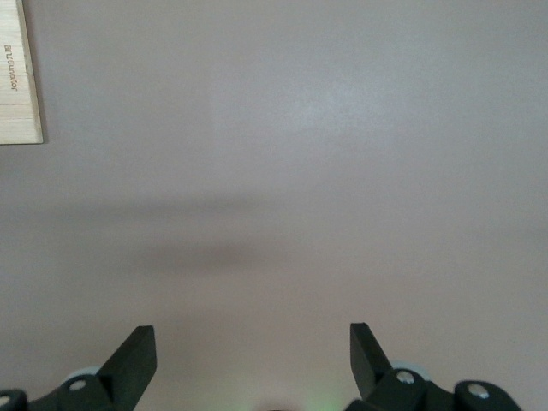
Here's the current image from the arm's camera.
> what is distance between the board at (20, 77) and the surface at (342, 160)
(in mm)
552mm
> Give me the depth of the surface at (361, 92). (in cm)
56.0cm
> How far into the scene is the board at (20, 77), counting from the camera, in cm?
53.6cm
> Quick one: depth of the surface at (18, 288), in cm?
62.2cm
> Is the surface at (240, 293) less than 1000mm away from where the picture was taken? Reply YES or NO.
YES
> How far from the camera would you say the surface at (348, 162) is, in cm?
58.2cm
